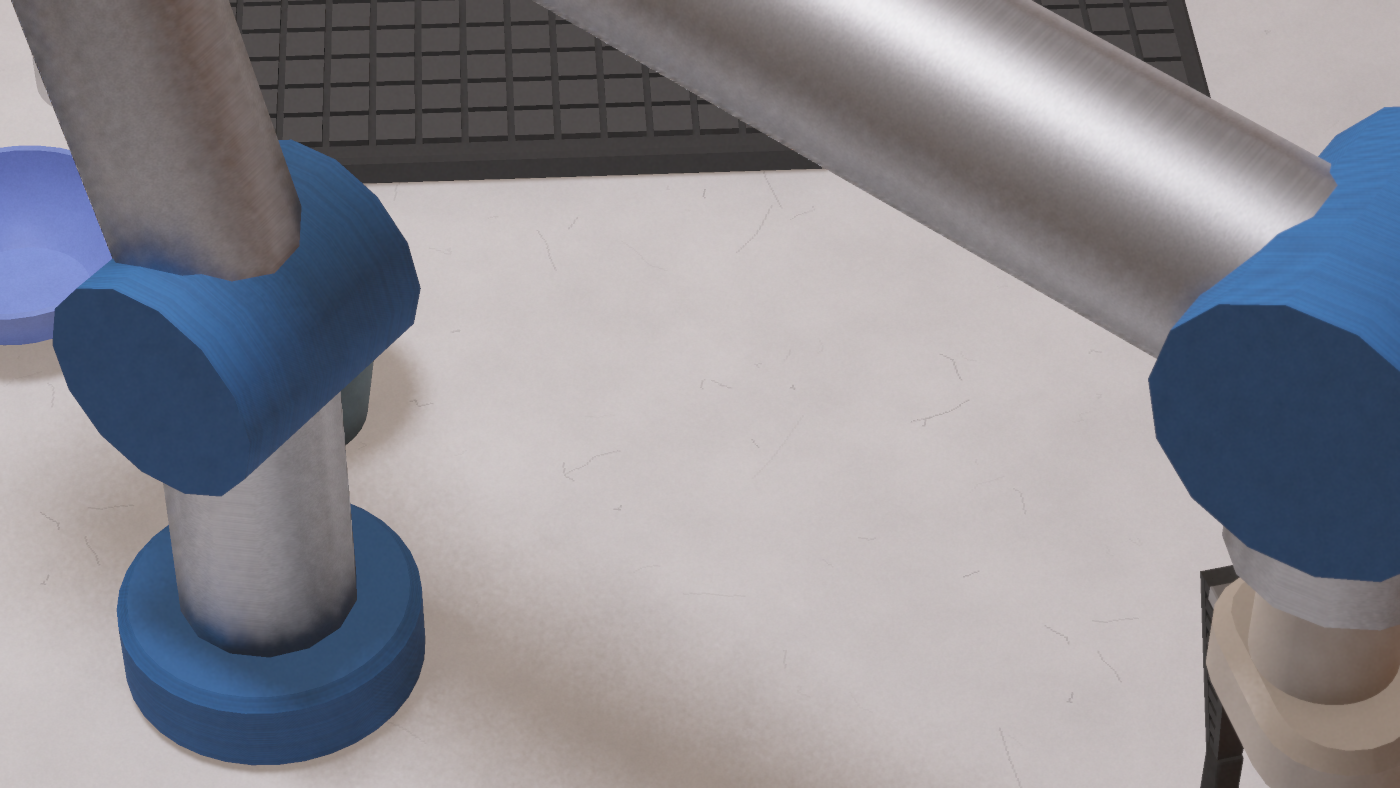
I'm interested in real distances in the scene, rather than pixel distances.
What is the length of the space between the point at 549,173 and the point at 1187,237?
2.050ft

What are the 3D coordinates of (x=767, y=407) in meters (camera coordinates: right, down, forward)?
(0.026, 0.005, 1.328)

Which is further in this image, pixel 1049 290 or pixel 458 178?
pixel 458 178

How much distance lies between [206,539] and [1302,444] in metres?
0.46

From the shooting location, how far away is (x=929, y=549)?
127.4 centimetres

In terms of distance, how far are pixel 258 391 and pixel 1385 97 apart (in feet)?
1.96

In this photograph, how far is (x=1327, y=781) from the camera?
896 millimetres

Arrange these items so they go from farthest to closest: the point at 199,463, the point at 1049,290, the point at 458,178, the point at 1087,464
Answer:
the point at 458,178, the point at 1087,464, the point at 199,463, the point at 1049,290

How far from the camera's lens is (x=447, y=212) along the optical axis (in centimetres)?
140.8

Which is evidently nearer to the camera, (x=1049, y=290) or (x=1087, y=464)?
(x=1049, y=290)

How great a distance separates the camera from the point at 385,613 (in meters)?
1.20

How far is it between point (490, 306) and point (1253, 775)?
364mm

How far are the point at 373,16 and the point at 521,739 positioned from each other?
0.40m

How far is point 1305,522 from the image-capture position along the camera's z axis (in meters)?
0.83

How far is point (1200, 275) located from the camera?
2.701 feet

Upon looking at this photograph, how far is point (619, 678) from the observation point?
1.23 m

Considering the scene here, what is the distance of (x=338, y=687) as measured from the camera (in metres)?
1.18

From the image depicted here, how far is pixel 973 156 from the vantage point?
0.84 metres

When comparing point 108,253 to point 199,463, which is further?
point 108,253

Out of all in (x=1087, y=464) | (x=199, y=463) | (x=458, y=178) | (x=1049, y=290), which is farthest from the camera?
(x=458, y=178)

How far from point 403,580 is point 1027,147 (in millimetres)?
436

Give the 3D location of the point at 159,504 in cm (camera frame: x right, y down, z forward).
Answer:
(-20.1, 4.1, 128.7)

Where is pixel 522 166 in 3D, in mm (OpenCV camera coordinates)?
(-73, -93, 1417)
